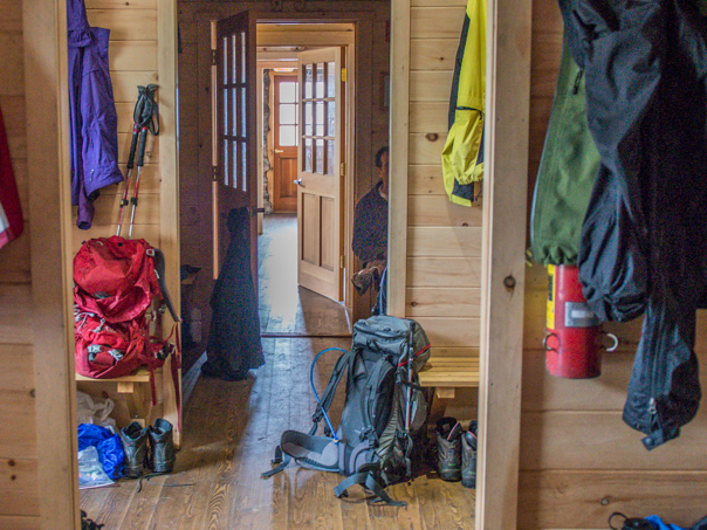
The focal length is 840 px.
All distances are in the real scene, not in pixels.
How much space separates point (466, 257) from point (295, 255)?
17.4 feet

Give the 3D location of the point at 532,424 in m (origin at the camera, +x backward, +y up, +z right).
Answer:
(-1.90, -0.34, 0.37)

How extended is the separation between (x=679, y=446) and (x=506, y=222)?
631 millimetres

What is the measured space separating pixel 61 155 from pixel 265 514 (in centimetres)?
196

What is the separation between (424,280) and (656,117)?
2.12 metres

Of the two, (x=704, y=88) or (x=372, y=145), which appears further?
(x=372, y=145)

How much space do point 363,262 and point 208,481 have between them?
2.10 meters

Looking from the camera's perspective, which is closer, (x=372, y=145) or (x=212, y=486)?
(x=212, y=486)

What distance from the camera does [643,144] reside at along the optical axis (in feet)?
5.20

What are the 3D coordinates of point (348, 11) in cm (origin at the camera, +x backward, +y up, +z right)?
(-513, 155, -4)

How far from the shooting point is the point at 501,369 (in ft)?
6.04

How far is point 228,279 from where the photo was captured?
4718 millimetres

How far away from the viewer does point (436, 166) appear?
3.62 meters

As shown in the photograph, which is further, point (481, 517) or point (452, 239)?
point (452, 239)

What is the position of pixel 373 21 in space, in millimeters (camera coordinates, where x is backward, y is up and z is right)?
(-5206, 1497, 114)

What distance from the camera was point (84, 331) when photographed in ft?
10.7

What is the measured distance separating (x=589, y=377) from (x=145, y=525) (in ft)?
6.34

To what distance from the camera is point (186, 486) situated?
3.47 m

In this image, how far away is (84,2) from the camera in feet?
11.3

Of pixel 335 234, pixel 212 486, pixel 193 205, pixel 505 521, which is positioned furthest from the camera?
pixel 335 234

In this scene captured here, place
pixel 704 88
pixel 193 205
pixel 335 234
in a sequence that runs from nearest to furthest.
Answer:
pixel 704 88 → pixel 193 205 → pixel 335 234

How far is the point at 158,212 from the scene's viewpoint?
358cm

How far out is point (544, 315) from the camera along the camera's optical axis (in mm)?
1853
